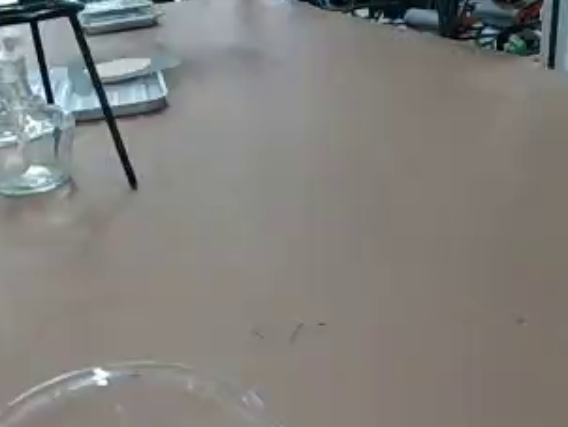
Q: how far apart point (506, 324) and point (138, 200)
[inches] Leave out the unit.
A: 10
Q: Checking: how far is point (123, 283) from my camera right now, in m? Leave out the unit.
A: 0.37
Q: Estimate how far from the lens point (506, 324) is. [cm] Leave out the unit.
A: 32
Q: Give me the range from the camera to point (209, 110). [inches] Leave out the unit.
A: 28
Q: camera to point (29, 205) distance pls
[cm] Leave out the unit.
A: 49
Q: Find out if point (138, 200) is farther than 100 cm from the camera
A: no
